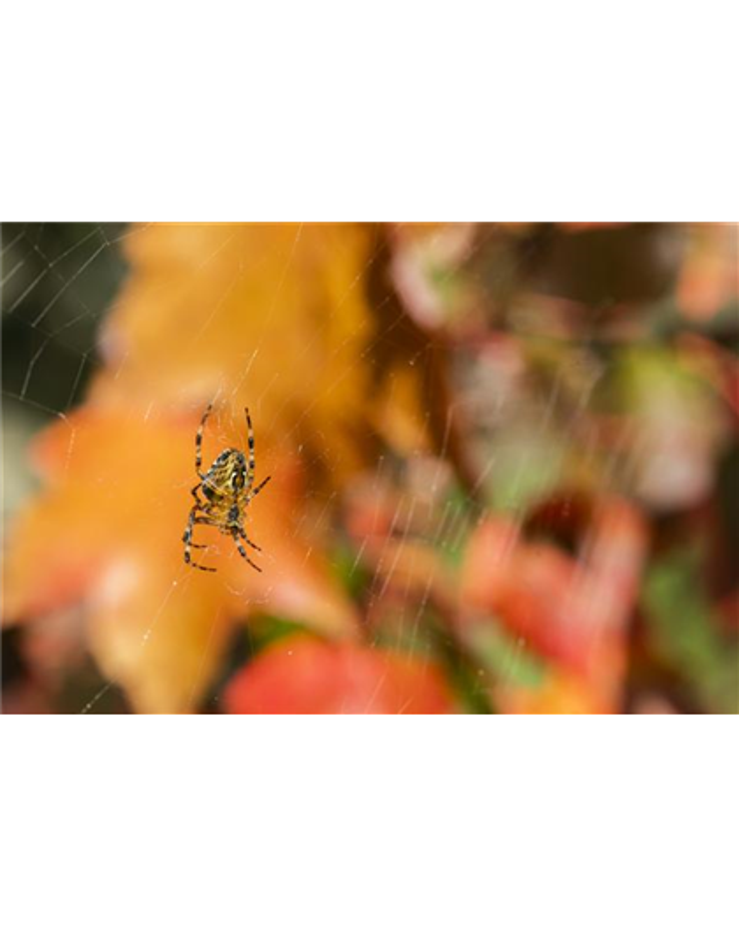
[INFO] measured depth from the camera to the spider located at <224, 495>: 29.3 centimeters
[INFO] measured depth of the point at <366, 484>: 27.4 centimeters
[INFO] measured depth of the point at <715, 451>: 29.3 centimeters
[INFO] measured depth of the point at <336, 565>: 27.2 centimeters
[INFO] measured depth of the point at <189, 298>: 25.1 centimeters
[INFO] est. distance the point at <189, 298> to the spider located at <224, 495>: 5.3 centimeters
